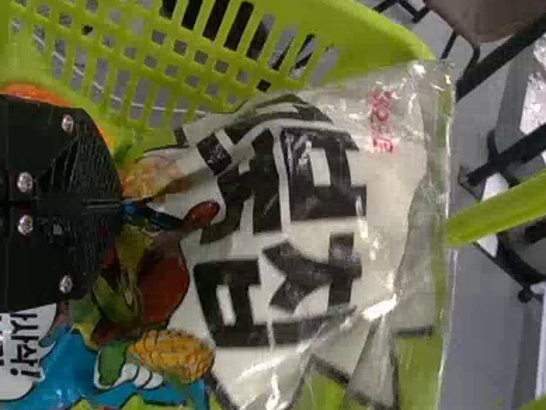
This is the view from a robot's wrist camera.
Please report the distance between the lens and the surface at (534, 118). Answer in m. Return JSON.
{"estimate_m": 2.34}
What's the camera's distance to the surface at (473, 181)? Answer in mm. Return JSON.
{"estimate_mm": 1858}
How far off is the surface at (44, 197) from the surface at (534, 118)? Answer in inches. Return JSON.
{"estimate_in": 99}
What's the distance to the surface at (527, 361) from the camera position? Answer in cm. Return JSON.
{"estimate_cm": 161}
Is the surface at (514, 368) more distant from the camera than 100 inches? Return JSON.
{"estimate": false}
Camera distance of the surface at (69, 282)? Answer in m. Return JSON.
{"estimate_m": 0.15}
